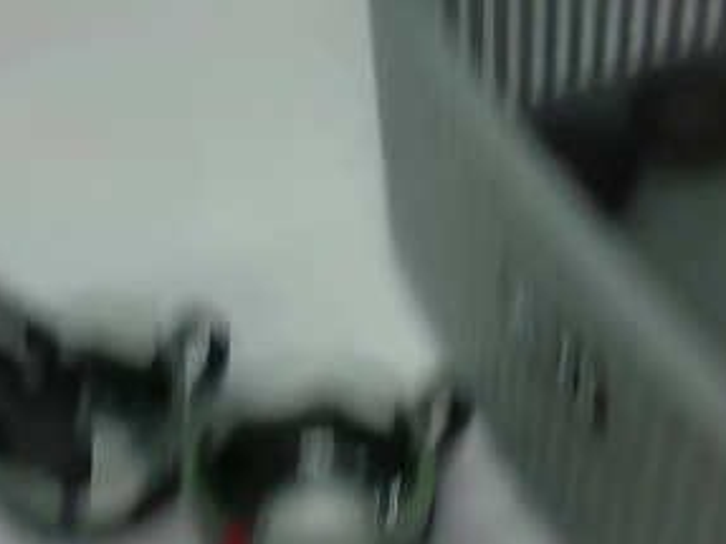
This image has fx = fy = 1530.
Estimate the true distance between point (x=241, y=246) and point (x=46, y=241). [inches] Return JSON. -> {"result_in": 3.0}
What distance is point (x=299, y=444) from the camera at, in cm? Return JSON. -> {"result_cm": 48.6}
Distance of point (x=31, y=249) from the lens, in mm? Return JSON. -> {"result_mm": 580}
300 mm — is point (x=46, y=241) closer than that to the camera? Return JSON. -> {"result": false}
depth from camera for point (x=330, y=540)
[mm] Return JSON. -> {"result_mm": 480}
